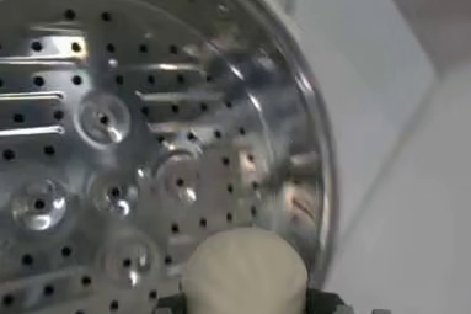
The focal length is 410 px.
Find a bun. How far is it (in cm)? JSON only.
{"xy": [242, 285], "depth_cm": 22.7}
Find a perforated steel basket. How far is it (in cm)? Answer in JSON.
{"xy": [68, 184], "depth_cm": 27.8}
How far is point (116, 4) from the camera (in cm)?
29.1
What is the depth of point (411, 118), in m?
0.673
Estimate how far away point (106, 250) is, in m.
0.289
